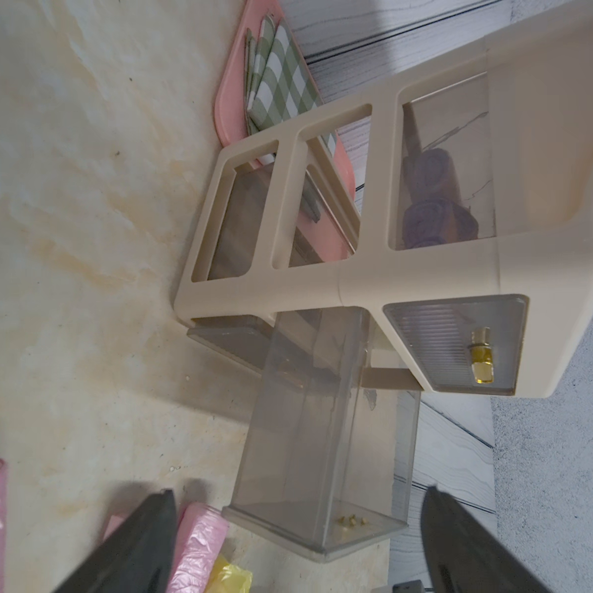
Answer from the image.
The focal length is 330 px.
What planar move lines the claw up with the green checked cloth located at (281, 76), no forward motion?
Move the gripper 7 millimeters to the left and 143 millimeters up.
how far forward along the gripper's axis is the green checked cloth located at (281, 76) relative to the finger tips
Looks like 394 millimeters.
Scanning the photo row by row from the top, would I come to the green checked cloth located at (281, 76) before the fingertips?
Yes.
